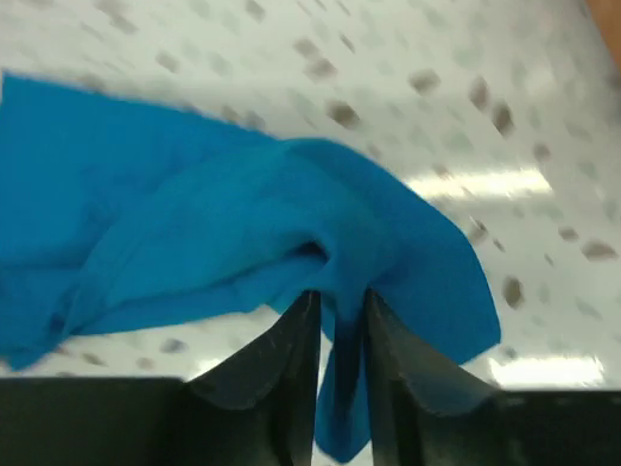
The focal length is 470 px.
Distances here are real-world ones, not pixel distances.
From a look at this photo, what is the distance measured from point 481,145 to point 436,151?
0.109 ft

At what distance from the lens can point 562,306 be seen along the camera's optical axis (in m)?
0.316

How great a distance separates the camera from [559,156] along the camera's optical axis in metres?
0.322

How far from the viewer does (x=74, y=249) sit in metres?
0.383

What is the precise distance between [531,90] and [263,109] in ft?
0.686

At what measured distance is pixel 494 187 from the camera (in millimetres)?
335

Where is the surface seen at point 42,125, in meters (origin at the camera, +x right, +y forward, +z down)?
(-0.223, 0.405, -0.089)

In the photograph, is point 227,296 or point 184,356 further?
point 184,356

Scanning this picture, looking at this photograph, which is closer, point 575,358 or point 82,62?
point 575,358

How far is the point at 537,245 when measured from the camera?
1.060 ft

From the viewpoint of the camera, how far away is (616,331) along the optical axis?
304 millimetres

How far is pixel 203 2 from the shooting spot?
41.6cm

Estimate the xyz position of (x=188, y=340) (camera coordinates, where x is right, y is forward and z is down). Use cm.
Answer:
(-10.3, 40.1, 9.1)

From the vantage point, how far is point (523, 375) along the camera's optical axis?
1.052ft

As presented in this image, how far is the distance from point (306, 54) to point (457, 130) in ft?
0.452

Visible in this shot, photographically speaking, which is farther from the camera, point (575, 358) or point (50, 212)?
point (50, 212)

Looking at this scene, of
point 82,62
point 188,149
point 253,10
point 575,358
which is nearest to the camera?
point 575,358

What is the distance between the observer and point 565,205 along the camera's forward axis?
31.9 cm

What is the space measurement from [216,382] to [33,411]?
4.6 centimetres

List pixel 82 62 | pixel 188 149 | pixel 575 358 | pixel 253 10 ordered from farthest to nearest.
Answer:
pixel 82 62, pixel 253 10, pixel 188 149, pixel 575 358

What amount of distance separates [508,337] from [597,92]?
0.185 meters

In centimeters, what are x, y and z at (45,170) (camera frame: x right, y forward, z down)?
(-21.7, 39.9, -5.1)

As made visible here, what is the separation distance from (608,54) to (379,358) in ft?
1.081
